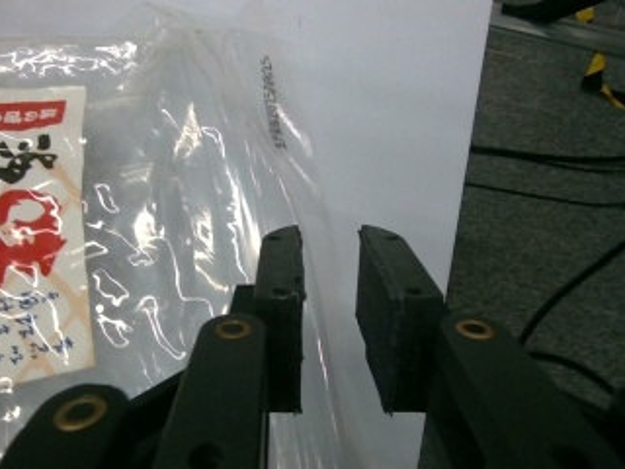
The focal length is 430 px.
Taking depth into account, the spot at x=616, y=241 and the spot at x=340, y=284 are nine hundred seventy-five millimetres apart.
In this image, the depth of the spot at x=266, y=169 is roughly one hundred fifty-eight millimetres.
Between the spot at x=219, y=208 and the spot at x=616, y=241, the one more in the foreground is the spot at x=219, y=208.
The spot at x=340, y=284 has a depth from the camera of one hundred forty-five millimetres.
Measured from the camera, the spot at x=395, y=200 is one hundred fifty-nine millimetres away.
